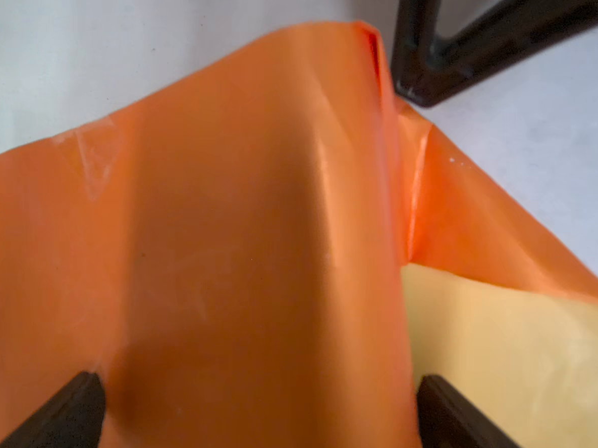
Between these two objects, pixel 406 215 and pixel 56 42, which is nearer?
pixel 406 215

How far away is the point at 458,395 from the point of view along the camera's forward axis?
0.089m

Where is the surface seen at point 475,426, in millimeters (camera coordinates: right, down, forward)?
(37, 40, 79)

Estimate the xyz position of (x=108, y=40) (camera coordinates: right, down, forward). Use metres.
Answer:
(-0.118, -0.106, 0.190)

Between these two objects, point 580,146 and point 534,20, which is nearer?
point 534,20

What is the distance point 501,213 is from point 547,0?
0.216 feet

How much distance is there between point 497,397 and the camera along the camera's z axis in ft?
0.395

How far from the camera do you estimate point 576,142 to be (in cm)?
11.3

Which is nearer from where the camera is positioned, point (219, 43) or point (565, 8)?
point (565, 8)

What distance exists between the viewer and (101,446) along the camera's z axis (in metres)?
0.107

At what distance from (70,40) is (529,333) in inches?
11.19

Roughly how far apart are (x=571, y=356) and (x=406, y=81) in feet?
0.311

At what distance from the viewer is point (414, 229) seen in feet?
0.429

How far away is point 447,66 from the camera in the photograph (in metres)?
0.091

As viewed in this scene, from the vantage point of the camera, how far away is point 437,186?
0.417 ft

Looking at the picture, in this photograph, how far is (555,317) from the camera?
0.391 ft

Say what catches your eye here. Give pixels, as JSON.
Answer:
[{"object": "paper", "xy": [225, 242]}]

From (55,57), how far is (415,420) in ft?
0.919
